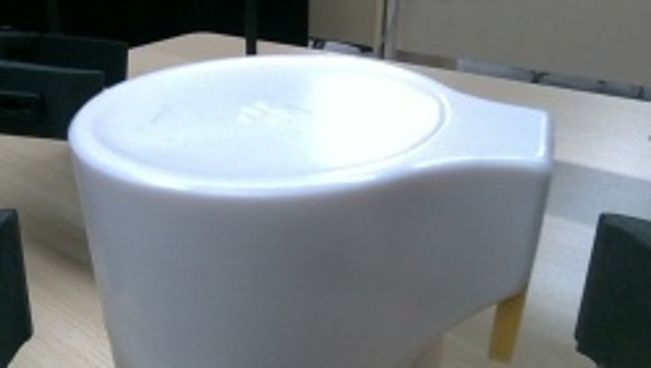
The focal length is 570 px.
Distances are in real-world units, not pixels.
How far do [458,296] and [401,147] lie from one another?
2.2cm

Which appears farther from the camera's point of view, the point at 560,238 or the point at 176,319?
the point at 560,238

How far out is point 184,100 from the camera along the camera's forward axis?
87 millimetres

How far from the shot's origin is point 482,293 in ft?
0.259

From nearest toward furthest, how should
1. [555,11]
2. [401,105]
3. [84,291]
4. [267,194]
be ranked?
1. [267,194]
2. [401,105]
3. [84,291]
4. [555,11]

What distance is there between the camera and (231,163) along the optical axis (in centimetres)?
6.8

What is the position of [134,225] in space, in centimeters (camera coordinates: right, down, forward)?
(-2.4, 0.5, 6.8)

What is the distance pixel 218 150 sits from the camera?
71 mm

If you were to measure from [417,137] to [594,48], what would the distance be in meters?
1.697

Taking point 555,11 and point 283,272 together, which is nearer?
point 283,272

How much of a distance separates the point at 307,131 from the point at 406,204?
18 mm

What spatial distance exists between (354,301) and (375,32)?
180.6cm

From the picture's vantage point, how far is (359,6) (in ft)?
5.895

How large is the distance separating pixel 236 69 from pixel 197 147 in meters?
0.034

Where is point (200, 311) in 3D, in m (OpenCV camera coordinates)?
(-0.016, 0.016, 0.071)

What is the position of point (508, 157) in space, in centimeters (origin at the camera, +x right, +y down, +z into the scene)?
(2.1, -0.3, 7.2)

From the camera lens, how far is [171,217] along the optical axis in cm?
6.5

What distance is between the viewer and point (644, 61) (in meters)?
1.542

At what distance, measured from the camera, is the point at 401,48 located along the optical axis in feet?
6.148

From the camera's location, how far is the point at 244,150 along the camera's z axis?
2.81 inches

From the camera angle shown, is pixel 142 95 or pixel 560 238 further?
pixel 560 238

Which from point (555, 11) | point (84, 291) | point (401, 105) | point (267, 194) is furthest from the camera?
point (555, 11)
